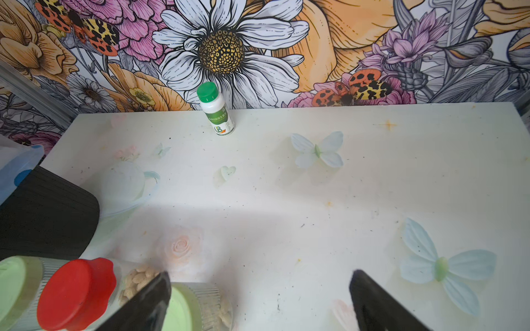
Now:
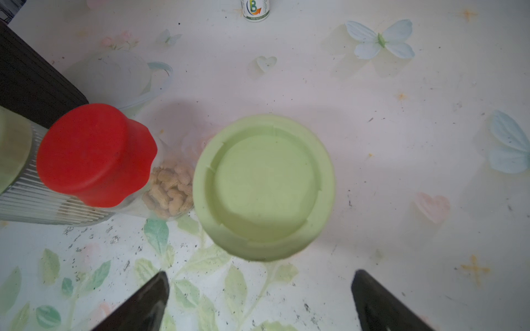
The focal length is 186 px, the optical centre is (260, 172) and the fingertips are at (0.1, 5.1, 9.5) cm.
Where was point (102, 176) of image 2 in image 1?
[70, 319]
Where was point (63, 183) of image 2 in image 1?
[49, 323]
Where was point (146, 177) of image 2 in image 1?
[106, 306]
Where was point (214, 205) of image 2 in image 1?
out of view
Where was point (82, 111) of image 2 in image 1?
[68, 267]
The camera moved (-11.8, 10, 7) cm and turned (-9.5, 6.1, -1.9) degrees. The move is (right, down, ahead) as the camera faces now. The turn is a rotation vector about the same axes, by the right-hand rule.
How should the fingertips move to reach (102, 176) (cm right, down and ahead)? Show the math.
Same point in image 1: (70, 319)
Lens distortion: small, but non-square pixels can throw off triangulation
Depth by eye ≈ 12.0 cm
Right of the camera = (x − centre x) × depth / focal length = (102 − 260) × 12.0 / 186 = -10.2 cm
Down from the camera = (y − centre y) × depth / focal length = (176 − 172) × 12.0 / 186 = 0.3 cm
Offset = (right, down, depth) − fingertips = (-10.2, 0.3, 12.0) − (0.1, 5.1, 9.5) = (-10.3, -4.8, 2.5) cm
Is that point where the fingertips would close? no
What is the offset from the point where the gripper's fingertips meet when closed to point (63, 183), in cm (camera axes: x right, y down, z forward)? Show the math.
Same point in image 1: (49, 323)
Lens distortion: small, but non-square pixels can throw off triangulation
Depth by eye ≈ 11.9 cm
Right of the camera = (x − centre x) × depth / focal length = (63 − 260) × 11.9 / 186 = -12.6 cm
Down from the camera = (y − centre y) × depth / focal length = (183 − 172) × 11.9 / 186 = 0.7 cm
Offset = (right, down, depth) − fingertips = (-12.6, 0.7, 11.9) − (0.1, 5.1, 9.5) = (-12.7, -4.4, 2.4) cm
Is that point where the fingertips would close? no
